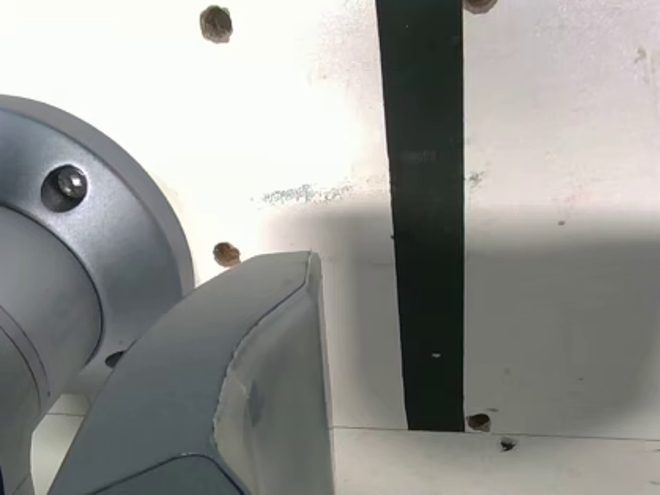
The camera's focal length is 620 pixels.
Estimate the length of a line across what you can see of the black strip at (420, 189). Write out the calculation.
True size ≈ 1.9 cm
Opposite edges: (391, 189), (461, 189)
Size in the image = 461 - 391 = 70 px
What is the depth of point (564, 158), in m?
0.158
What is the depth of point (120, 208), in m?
0.176
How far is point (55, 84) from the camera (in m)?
0.171
